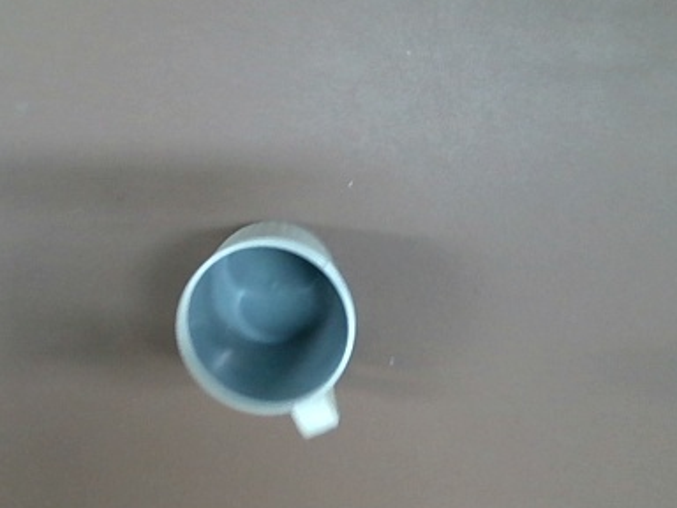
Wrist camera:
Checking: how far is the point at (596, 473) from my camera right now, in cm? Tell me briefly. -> The distance from the camera to the point at (596, 473) is 43.0 cm.
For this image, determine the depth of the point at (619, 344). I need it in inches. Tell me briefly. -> Seen from the camera, the point at (619, 344) lies at a depth of 16.4 in.
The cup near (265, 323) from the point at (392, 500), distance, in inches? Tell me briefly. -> The cup near (265, 323) and the point at (392, 500) sit about 5.5 in from each other.
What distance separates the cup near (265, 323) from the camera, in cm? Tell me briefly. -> The camera is separated from the cup near (265, 323) by 39.9 cm.
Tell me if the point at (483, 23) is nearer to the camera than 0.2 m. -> nope
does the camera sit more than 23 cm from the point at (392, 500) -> yep
